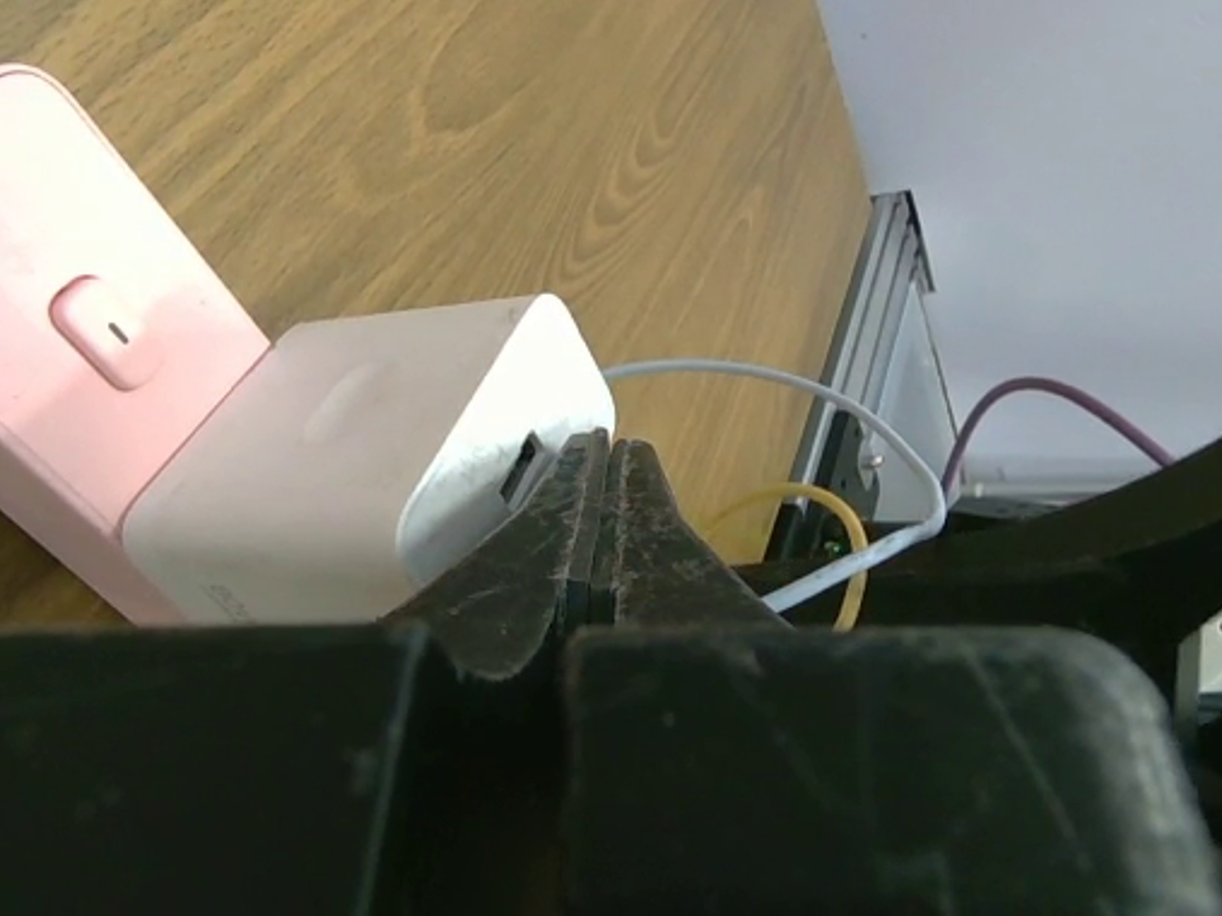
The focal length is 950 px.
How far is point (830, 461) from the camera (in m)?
0.51
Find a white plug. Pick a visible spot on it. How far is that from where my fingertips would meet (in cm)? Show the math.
Where the fingertips would meet: at (608, 454), depth ≈ 14.9 cm
White plug: at (384, 439), depth ≈ 13.1 cm
Forward = object depth − fingertip depth = 13.1 − 14.9 = -1.8 cm
Right of the fingertips ≈ -3.0 cm
Down from the fingertips ≈ -0.4 cm
Total distance = √(forward² + right² + down²) = √((-1.8)² + (-3.0)² + (-0.4)²) = 3.5 cm
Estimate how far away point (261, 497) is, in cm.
13.0
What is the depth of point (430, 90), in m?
0.25
